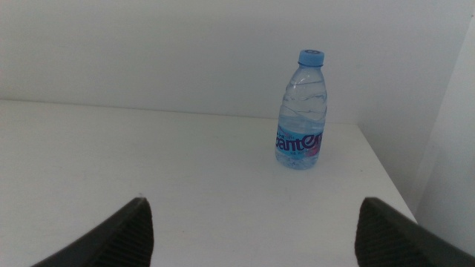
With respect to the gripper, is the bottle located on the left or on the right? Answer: right
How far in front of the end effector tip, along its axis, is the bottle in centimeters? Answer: 32.9
